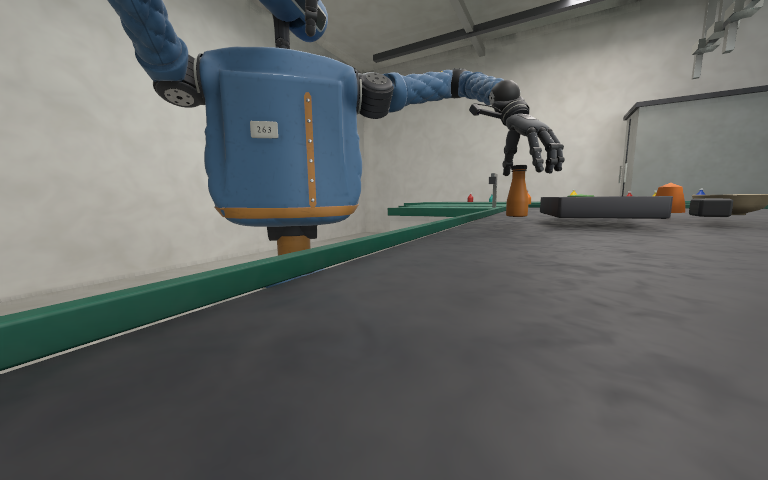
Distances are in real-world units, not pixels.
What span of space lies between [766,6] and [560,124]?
9.372 ft

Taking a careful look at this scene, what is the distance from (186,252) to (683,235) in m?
5.03

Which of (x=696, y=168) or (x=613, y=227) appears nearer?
(x=613, y=227)

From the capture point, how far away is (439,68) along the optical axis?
6.75 metres

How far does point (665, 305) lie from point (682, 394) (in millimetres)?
110

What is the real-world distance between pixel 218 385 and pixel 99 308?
0.291 feet

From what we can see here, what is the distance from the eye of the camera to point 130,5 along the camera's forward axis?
52.8 centimetres

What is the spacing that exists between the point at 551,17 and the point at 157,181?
23.284ft

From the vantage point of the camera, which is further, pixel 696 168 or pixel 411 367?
pixel 696 168

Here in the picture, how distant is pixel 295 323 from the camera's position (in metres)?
0.16

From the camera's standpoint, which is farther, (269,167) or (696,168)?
(696,168)

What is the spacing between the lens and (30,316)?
12.7cm

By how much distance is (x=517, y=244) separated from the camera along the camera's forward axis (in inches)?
16.63

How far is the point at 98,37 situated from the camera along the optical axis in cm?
330.8

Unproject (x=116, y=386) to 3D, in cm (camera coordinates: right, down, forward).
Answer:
(-10.0, 5.5, 11.0)

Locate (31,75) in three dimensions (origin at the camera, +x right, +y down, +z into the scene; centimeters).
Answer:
(-347.5, -162.2, 290.6)

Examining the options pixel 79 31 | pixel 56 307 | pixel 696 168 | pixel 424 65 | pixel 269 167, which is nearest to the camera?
pixel 56 307

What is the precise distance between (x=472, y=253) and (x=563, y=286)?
13.9 centimetres

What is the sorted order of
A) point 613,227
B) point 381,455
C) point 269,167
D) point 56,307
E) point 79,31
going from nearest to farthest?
point 381,455, point 56,307, point 613,227, point 269,167, point 79,31

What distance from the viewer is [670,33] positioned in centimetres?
485.9

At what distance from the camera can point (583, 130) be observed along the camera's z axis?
559.4 centimetres

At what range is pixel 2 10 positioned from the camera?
2733 mm

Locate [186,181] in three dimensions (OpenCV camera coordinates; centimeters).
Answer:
(-280.8, -83.2, 419.0)
